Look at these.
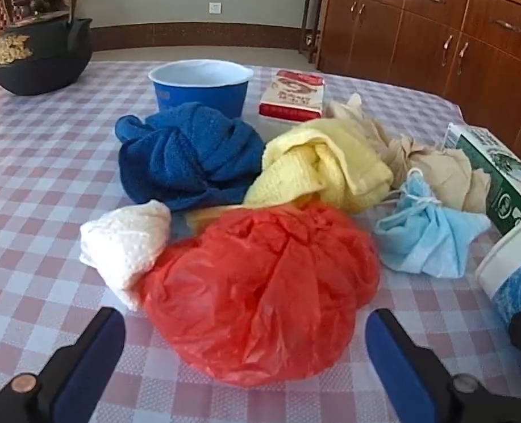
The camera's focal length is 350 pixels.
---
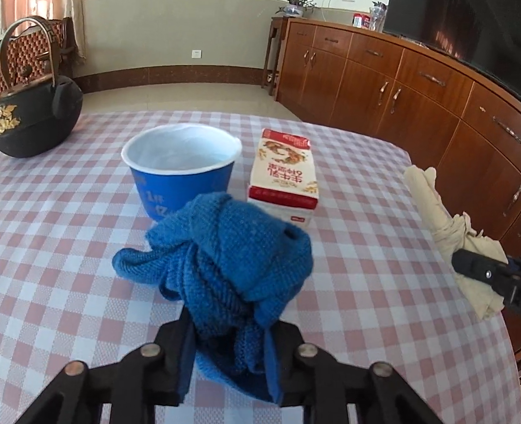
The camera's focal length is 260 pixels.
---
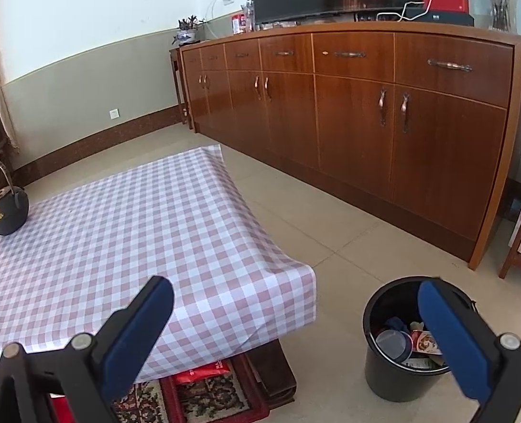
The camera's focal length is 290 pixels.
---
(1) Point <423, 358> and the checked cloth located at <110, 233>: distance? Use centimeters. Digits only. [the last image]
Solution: 69.1
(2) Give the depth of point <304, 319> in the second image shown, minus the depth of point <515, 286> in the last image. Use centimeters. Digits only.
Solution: -54.8
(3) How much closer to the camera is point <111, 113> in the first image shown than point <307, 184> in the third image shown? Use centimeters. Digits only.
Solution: 114.2
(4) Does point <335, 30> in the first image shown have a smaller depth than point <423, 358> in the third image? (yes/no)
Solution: no
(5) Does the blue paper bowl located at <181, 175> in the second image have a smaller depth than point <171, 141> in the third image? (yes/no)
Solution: yes
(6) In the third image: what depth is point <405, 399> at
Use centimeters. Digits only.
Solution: 51.2
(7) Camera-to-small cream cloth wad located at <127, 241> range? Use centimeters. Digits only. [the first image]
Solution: 12.9
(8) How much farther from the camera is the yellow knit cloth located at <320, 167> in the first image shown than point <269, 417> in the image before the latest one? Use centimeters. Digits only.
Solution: 8.0
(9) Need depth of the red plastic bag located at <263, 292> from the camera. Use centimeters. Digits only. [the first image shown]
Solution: 11.4
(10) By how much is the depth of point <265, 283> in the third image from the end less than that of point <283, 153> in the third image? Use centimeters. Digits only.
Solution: 140.2
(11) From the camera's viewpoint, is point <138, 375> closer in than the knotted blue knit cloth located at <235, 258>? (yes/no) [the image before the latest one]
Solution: yes
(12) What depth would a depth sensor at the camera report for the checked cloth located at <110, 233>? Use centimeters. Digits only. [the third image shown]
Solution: 48.7
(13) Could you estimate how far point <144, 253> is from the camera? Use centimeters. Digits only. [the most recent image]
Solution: 42.7
